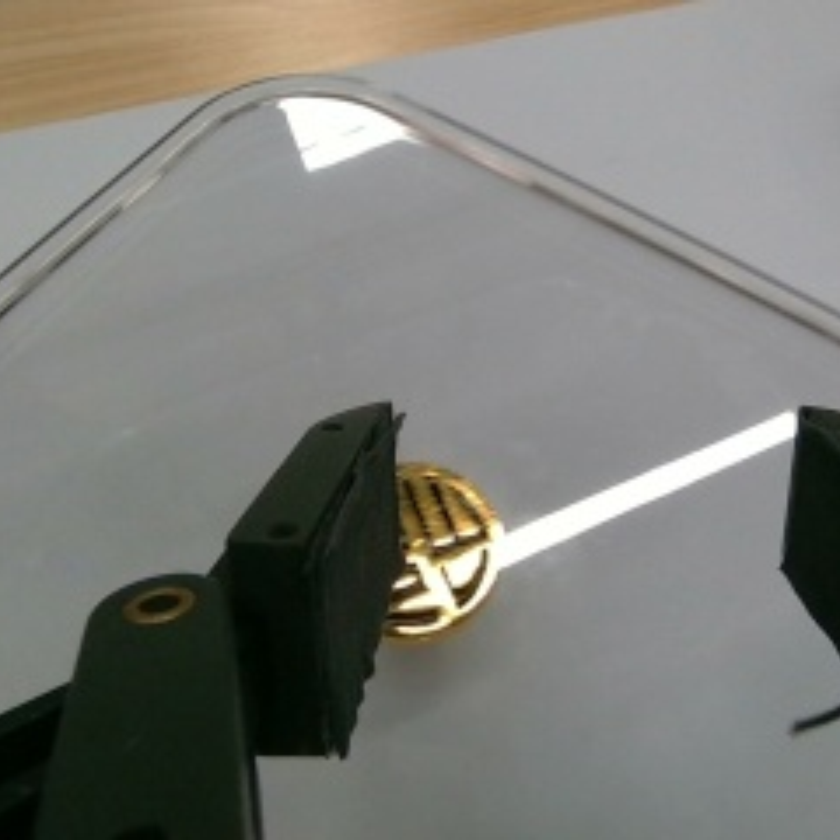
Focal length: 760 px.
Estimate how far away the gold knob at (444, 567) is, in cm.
16.8
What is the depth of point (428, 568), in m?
0.163
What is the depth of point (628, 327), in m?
0.216
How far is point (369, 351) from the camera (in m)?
0.202
